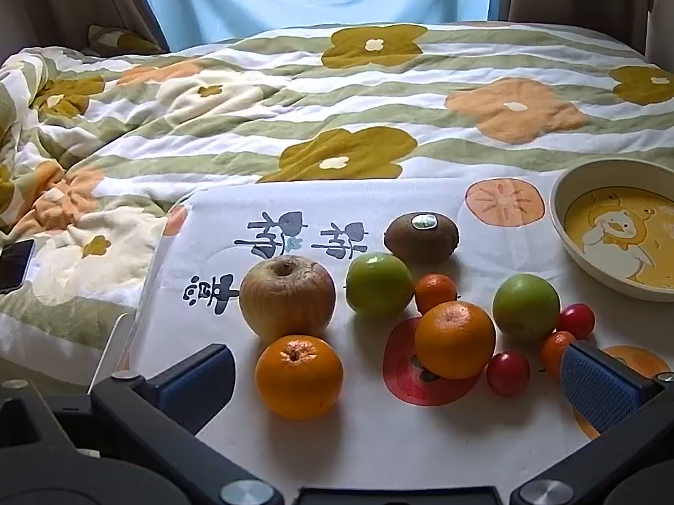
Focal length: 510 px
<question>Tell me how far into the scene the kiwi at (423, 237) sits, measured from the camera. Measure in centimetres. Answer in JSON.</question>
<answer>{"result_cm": 43.4}</answer>
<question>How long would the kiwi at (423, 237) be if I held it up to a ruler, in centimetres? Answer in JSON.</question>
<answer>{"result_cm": 6.5}</answer>
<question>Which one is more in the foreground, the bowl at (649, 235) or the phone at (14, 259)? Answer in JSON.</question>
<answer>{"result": "bowl"}</answer>
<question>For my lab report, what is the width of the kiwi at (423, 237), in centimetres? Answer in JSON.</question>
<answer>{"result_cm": 4.4}</answer>
